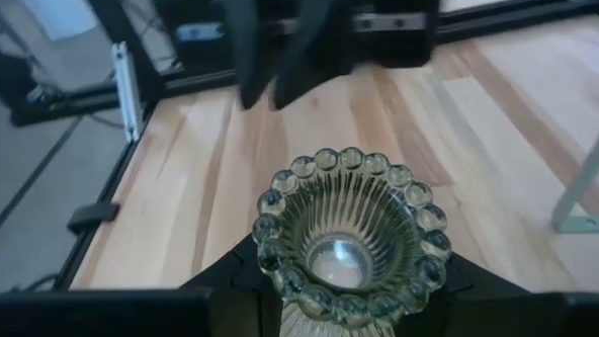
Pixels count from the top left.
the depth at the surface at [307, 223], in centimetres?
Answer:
Approx. 8.0 centimetres.
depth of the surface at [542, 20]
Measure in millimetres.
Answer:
Approx. 513 millimetres.
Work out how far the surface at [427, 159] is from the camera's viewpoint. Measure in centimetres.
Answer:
Approx. 36.4 centimetres.
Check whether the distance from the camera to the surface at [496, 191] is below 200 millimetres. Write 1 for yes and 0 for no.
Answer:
0
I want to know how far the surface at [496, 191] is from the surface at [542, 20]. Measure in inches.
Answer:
Approx. 14.8 inches.
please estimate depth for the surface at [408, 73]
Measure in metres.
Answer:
Approx. 0.489 metres.
